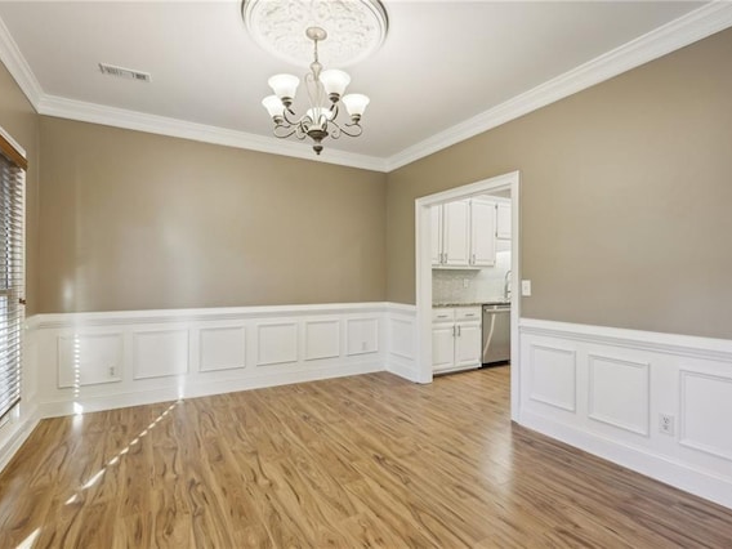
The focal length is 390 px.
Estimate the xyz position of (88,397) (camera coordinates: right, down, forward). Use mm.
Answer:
(-2531, 1122, 3597)

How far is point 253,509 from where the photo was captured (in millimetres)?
2139

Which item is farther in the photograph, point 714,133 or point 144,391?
point 144,391

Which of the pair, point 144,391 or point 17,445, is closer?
point 17,445

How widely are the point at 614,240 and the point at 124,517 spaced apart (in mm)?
3412

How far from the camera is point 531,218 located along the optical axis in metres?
3.28

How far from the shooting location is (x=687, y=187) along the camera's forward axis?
233 centimetres

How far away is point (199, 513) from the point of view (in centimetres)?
210

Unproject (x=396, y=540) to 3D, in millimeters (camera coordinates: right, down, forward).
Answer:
(147, 1281, 1883)

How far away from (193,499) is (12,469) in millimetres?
1335

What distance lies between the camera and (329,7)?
85.9 inches

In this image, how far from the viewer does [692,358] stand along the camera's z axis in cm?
230

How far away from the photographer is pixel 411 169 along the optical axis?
477cm

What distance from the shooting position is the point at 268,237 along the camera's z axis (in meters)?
4.47

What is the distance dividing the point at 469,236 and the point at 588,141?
274cm

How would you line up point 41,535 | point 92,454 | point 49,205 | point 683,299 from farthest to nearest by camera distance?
point 49,205, point 92,454, point 683,299, point 41,535

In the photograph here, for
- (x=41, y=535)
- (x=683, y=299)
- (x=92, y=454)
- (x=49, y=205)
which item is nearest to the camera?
(x=41, y=535)

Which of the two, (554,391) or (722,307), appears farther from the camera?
(554,391)

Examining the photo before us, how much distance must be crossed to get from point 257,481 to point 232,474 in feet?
0.63

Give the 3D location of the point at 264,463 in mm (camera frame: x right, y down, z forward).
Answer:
(-683, 1277, 2656)

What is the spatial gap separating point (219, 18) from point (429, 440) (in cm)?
320

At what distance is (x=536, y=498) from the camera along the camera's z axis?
7.34 feet

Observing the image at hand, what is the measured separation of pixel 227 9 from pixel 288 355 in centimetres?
335
